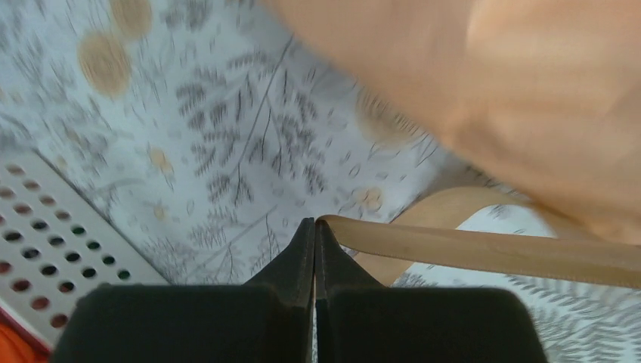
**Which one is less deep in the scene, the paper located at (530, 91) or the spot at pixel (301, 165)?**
paper located at (530, 91)

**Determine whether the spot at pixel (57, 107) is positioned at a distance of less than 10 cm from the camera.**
no

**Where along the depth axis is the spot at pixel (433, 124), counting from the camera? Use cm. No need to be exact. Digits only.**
16

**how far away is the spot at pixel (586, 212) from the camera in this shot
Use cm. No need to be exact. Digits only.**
15

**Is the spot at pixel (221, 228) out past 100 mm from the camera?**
yes

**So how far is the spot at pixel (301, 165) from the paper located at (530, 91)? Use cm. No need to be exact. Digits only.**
12

